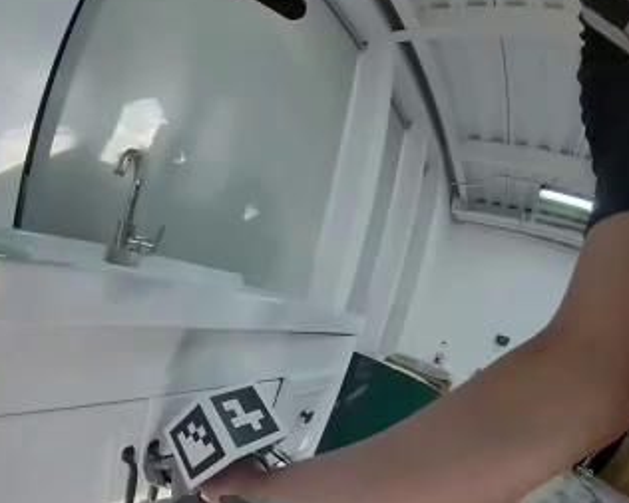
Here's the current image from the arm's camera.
[request] Distance of the white cabinet located at (0, 462) from the lens?
[reply] Approximately 11.5 cm.
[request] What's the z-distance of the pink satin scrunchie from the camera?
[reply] This photo doesn't show any pink satin scrunchie.
[request] The spot at pixel (172, 138) — depth?
[reply] Approximately 91.3 cm.
[request] Find the faucet. Give the pixel, then the depth in centimeters.
[reply] (132, 211), 62.4 cm
[request] Give the pixel coordinates of a sink counter.
[reply] (60, 299)
